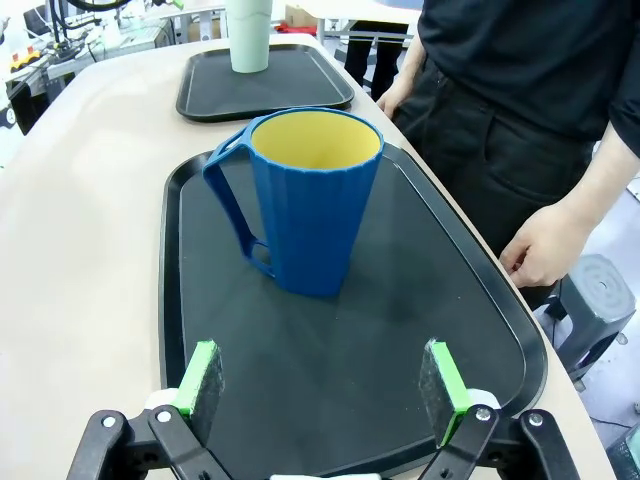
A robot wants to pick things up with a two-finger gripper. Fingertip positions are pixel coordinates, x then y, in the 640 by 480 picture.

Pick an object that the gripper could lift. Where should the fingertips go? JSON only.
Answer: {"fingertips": [[244, 200], [383, 169]]}

